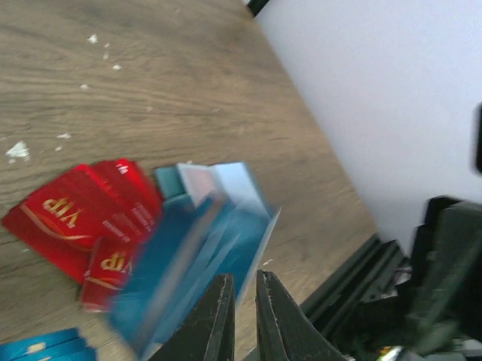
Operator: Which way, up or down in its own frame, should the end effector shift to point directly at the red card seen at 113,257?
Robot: down
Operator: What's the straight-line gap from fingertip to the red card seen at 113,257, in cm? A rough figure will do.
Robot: 19 centimetres
